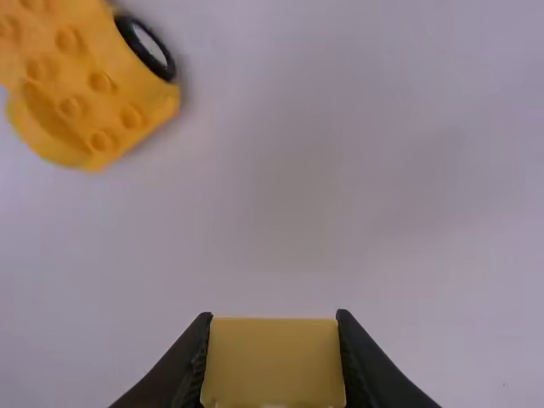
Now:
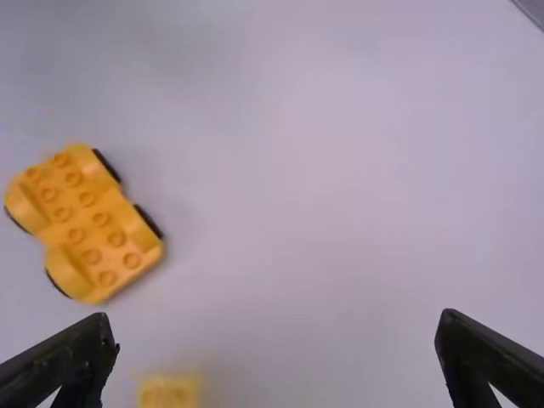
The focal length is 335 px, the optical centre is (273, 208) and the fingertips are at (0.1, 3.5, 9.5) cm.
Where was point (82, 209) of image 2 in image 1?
[34, 19]
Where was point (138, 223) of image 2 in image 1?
[129, 62]
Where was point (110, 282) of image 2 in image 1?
[110, 147]
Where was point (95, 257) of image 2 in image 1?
[80, 109]
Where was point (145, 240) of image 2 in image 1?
[145, 88]
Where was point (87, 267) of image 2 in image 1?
[71, 124]
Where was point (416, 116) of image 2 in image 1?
out of view
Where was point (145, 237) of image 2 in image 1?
[145, 83]
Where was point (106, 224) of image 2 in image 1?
[80, 55]
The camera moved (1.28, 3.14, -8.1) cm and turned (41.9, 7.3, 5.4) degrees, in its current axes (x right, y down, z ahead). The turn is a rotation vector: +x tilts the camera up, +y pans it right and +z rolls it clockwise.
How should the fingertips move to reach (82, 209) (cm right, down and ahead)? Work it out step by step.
Match in image 1: (34, 19)
Lens distortion: small
Without the rotation = (34, 19) rotated by (-41.9, -7.3, -5.4) degrees = (-15, 302)
Parallax in x = -15 − 82 = -97 px
Pixels from centre = -15 − 273 = -288 px
Depth = (focal length × move right − pixels from centre × move ahead) / parallax = (335 × 1.28 − (-288) × (-8.1)) / (-97) = (428.8 − 2332.8) / (-97) = -1904 / (-97) = 19.6 cm
Right of the camera = (x − centre x) × depth / focal length = (82 − 273) × 19.6 / 335 = -11.2 cm
Down from the camera = (y − centre y) × depth / focal length = (209 − 208) × 19.6 / 335 = 0.1 cm
Offset = (right, down, depth) − fingertips = (-11.2, 0.1, 19.6) − (0.1, 3.5, 9.5) = (-11.3, -3.4, 10.1) cm
Between the fingers? no
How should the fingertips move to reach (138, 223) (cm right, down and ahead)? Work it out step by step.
Match in image 1: (129, 62)
Lens distortion: small
Without the rotation = (129, 62) rotated by (-41.9, -7.3, -5.4) degrees = (76, 336)
Parallax in y = 336 − 223 = 113 px
Pixels from centre = 336 − 208 = 128 px
Depth = (focal length × move down − pixels from centre × move ahead) / parallax = (335 × 3.14 − 128 × (-8.1)) / 113 = (1051.9 − (-1036.8)) / 113 = 2088.7 / 113 = 18.5 cm
Right of the camera = (x − centre x) × depth / focal length = (138 − 273) × 18.5 / 335 = -7.5 cm
Down from the camera = (y − centre y) × depth / focal length = (223 − 208) × 18.5 / 335 = 0.8 cm
Offset = (right, down, depth) − fingertips = (-7.5, 0.8, 18.5) − (0.1, 3.5, 9.5) = (-7.6, -2.7, 9.0) cm
Between the fingers? no
